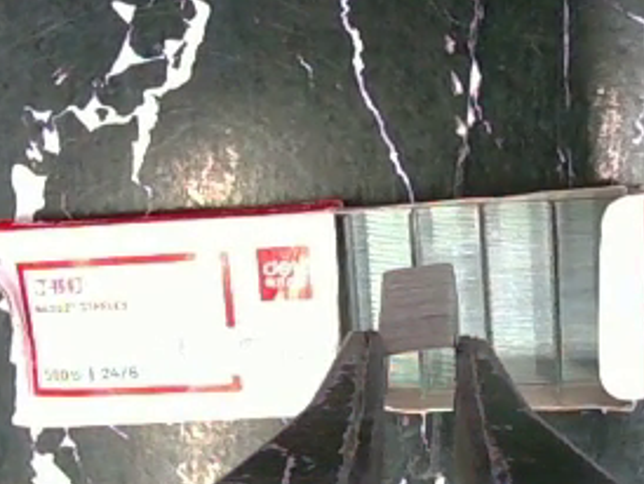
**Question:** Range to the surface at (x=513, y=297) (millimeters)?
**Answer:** ~170 millimeters.

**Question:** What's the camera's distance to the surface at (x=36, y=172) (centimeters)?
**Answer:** ~19.1 centimeters.

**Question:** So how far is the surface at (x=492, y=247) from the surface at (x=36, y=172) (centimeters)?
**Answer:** ~9.2 centimeters.

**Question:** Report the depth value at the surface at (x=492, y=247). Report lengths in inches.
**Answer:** ~6.7 inches.

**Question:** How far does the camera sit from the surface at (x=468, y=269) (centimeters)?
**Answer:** ~17.1 centimeters.

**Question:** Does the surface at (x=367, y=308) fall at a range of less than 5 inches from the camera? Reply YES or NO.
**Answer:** NO.

